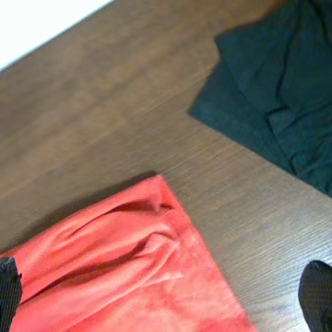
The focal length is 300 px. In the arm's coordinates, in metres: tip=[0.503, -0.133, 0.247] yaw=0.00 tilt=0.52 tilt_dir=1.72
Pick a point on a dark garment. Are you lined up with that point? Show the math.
Dark garment: pixel (310, 92)
Going straight down, the gripper lands at: (179, 214)
Offset right in the image ≈ 0.153 m
Offset up in the image ≈ 0.142 m
Image right, in the arm's axes = (cos(yaw), sin(yaw)) = (cos(0.00), sin(0.00)) = (1.000, 0.000)
Image up, in the arm's axes = (-sin(yaw), cos(yaw)) = (0.000, 1.000)
Move = offset right × image right + offset up × image up = 0.153 × (1.000, 0.000) + 0.142 × (0.000, 1.000) = (0.153, 0.142) m
Goal = tip + move = (0.503, -0.133) + (0.153, 0.142) = (0.656, 0.009) m
Length of the move = √(0.153² + 0.142²) = 0.209 m
Lined up (within 0.02 m)? 0.209 ≥ 0.02, so no
